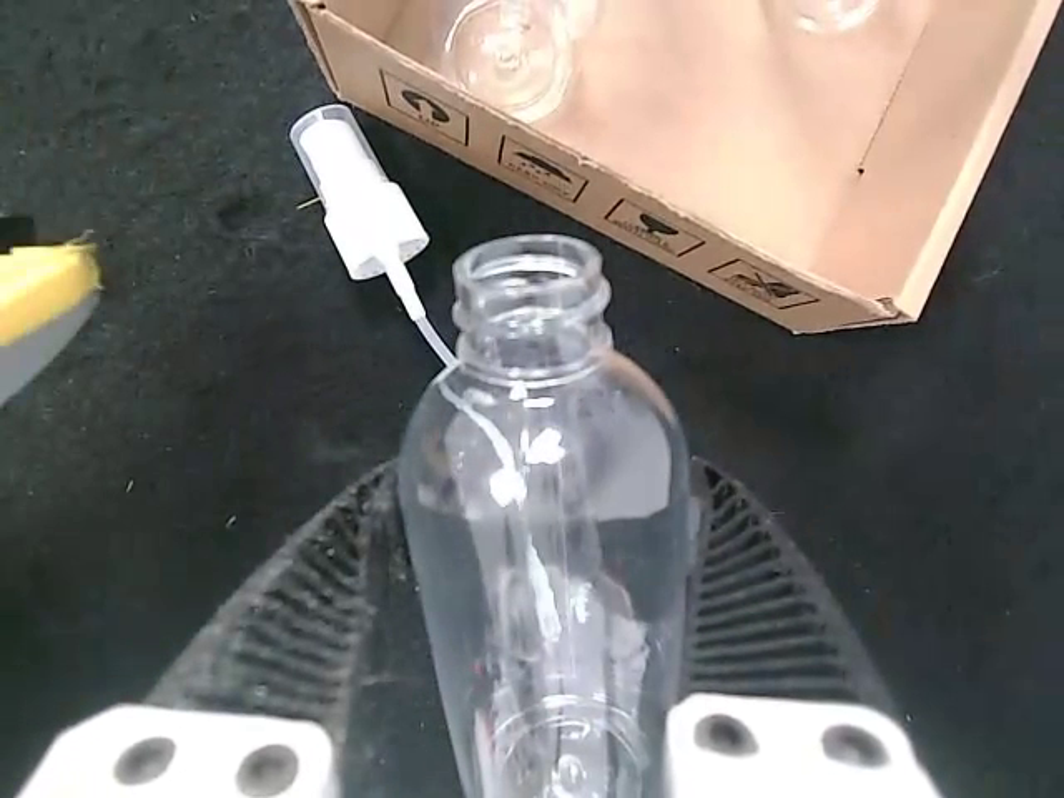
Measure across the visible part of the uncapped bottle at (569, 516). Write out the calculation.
Real size ≈ 4.6 cm
Opposite edges: (401, 516), (694, 516)
Size in pixels = 694 - 401 = 293 px
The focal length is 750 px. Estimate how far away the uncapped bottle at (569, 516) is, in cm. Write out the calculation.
Distance = focal length * real size / size in pixels = 750 * 4.6 / 293 = 11.8 cm
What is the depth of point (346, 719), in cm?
8.5
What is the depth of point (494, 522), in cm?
10.9
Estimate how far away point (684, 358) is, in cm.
22.3
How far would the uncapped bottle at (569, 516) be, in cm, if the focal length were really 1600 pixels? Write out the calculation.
Distance = focal length * real size / size in pixels = 1600 * 4.6 / 293 = 25.1 cm
